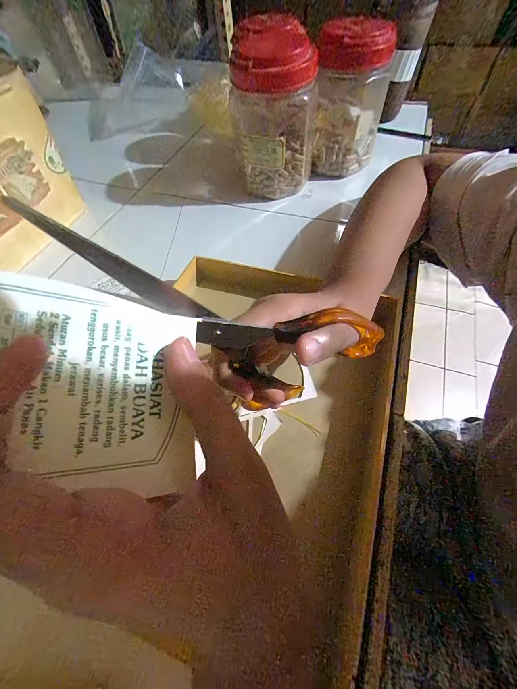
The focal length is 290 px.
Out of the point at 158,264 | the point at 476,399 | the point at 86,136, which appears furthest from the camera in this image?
the point at 476,399

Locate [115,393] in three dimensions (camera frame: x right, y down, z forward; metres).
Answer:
(-0.048, 0.016, 0.097)

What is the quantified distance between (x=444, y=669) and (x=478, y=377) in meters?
0.996

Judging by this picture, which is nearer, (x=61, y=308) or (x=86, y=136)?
(x=61, y=308)

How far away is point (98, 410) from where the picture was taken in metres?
0.093

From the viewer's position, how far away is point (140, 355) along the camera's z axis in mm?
103

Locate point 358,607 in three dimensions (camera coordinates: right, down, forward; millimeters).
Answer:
(64, 169, 184)

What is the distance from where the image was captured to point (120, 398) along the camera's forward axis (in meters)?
0.097

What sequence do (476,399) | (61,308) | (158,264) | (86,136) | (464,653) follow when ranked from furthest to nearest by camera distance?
(476,399), (86,136), (158,264), (464,653), (61,308)

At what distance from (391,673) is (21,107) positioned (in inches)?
26.50

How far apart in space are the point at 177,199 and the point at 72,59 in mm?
600

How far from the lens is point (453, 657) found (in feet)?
0.883

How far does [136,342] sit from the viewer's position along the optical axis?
0.339 feet

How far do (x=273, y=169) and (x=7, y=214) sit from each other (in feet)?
1.030

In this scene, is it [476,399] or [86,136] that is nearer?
[86,136]

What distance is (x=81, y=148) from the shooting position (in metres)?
0.717

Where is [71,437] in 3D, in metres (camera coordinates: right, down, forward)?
(-0.057, 0.028, 0.087)

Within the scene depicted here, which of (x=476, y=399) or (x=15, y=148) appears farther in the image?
(x=476, y=399)

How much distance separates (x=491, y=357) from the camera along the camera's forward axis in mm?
1026

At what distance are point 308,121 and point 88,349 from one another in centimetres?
40.1

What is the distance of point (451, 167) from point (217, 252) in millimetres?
314

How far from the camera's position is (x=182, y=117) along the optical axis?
1.946 ft

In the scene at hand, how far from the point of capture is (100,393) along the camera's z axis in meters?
0.094
